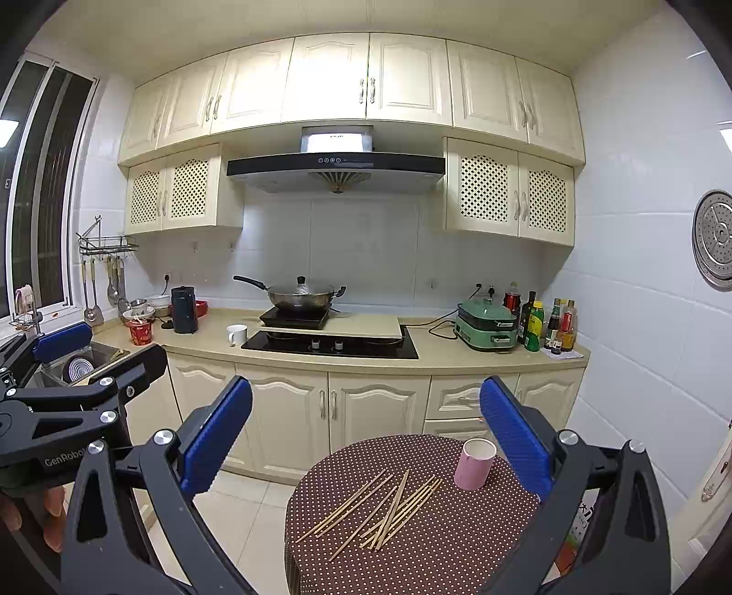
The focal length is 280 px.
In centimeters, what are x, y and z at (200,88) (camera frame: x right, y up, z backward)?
(-85.4, 108.7, -96.3)

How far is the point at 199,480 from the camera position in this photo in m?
0.07

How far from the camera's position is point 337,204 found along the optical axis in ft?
4.91

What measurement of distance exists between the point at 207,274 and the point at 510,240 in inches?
73.59

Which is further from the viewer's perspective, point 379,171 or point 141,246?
point 141,246

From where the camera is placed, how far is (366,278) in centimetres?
157.0

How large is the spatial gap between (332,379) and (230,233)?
3.583ft

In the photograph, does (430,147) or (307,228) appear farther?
(307,228)

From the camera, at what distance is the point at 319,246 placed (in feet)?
5.07

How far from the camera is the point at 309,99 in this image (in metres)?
0.98

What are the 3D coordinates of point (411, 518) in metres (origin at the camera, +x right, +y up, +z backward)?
(0.095, -0.457, -0.451)

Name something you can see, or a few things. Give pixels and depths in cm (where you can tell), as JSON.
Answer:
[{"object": "pink cup", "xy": [476, 462], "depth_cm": 50.2}, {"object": "round table", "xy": [481, 539]}, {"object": "green cooker", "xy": [487, 324], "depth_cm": 114.8}, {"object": "wok", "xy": [301, 295], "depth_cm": 120.7}, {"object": "white mug", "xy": [237, 333], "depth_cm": 113.4}]

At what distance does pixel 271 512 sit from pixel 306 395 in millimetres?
673

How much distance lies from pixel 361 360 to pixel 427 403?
326 mm

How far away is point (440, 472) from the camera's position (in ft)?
1.94

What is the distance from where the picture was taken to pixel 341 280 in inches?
62.11

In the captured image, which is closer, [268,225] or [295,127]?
[295,127]

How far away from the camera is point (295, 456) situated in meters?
1.16
